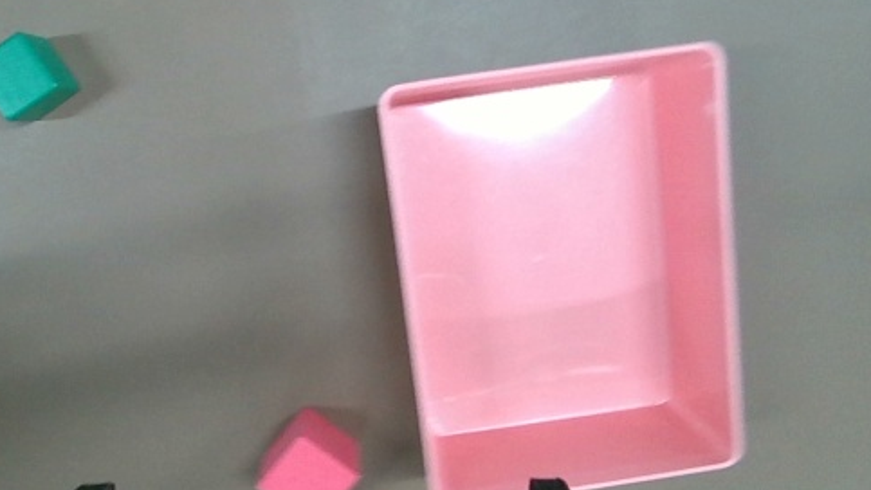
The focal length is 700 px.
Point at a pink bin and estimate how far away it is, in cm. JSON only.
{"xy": [559, 191], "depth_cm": 58.7}
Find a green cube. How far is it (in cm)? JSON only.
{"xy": [24, 74], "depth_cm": 51.5}
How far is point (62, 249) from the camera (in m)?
0.59
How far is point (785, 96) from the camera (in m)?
0.58
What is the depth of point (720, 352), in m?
0.53
